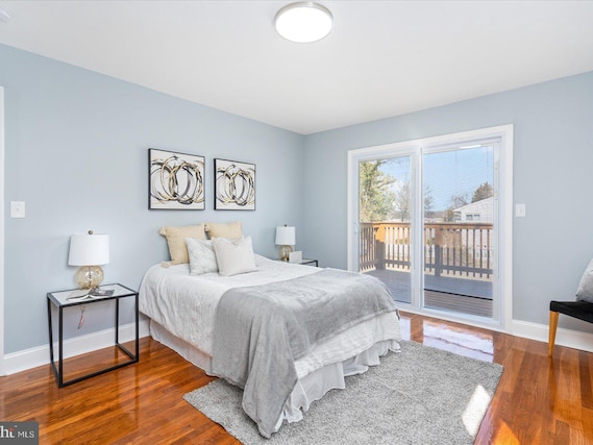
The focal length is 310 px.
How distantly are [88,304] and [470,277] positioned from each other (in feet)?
12.8

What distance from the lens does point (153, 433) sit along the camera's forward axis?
1.77 meters

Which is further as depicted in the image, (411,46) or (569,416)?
(411,46)

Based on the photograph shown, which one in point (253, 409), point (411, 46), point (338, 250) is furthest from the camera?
point (338, 250)

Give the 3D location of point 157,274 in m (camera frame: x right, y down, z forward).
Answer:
(-1.31, 0.49, 2.99)

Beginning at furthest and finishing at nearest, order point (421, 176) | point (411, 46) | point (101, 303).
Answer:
point (421, 176) > point (101, 303) > point (411, 46)

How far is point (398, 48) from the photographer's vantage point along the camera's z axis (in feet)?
7.86

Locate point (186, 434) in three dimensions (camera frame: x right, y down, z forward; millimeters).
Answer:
(-615, 1179, 1756)

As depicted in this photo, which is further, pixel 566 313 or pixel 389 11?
pixel 566 313

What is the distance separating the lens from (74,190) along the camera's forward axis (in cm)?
274

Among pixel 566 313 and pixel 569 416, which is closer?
pixel 569 416

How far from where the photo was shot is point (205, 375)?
2.41 m

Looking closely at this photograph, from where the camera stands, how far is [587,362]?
2.55 m

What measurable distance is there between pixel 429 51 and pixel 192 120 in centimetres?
250

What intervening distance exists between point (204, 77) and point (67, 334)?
2.57 meters

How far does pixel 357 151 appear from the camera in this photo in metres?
4.38

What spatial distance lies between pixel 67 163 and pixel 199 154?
1.28 metres

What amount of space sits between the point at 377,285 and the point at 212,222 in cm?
207

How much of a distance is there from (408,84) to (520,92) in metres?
1.16

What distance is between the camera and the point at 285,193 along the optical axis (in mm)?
4713

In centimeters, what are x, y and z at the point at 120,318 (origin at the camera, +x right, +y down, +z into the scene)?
(-170, 92, 304)

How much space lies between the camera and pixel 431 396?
6.85ft

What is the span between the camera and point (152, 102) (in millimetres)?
3237
